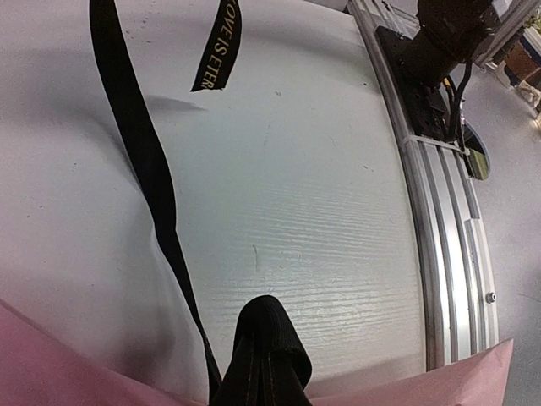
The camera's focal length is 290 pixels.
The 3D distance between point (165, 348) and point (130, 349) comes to 1 inch.
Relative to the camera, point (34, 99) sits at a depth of 8 inches.
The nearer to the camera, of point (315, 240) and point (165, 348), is point (165, 348).
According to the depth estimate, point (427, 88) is 12 inches from the camera.
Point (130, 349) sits 6 inches from the camera.
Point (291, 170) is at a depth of 9 inches.
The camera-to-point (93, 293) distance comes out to 6 inches.
